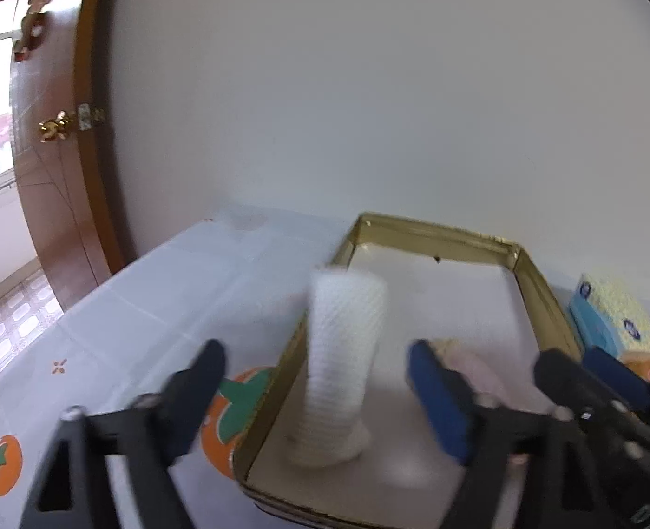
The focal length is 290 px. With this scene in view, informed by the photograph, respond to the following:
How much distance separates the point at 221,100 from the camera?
366mm

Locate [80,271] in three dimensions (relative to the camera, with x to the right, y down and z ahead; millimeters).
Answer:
(-616, 12, 520)

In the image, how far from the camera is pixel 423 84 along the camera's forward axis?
274mm

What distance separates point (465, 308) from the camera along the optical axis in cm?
23.1

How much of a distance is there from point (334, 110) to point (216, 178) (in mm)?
230

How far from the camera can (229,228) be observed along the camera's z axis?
36.4cm

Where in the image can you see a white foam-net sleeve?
(340, 364)

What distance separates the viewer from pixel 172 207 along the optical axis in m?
0.505

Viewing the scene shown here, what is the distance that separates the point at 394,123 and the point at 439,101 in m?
0.064

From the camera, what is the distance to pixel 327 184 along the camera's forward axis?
1.257ft

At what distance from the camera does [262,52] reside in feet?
1.016

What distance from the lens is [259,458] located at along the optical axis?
11.4 cm

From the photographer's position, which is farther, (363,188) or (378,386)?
(363,188)

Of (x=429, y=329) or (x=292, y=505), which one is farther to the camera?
(x=429, y=329)

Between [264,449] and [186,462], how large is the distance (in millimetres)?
48

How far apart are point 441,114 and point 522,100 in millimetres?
110

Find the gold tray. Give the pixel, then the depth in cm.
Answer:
[436, 232], 29.2 cm

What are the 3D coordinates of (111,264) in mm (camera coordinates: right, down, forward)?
(-449, -2, 474)

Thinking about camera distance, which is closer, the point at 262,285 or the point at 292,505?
the point at 292,505
